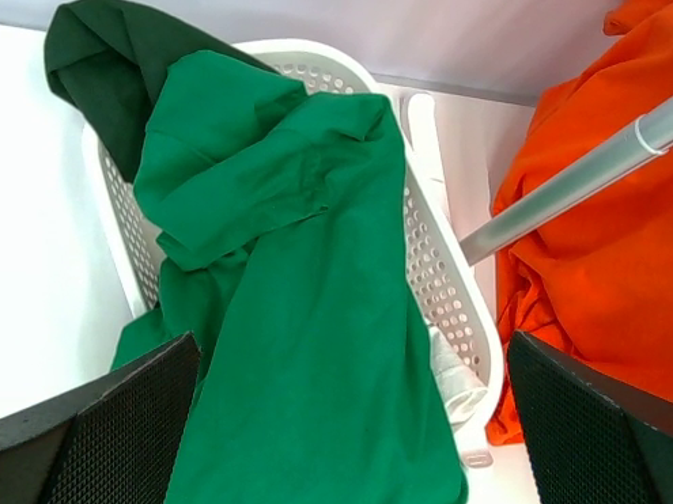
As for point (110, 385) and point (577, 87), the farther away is point (577, 87).
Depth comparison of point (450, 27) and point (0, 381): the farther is point (450, 27).
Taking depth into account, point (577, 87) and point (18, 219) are 0.492 m apart.
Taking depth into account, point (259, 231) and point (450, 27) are 0.303 m apart.
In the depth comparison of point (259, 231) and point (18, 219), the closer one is point (259, 231).
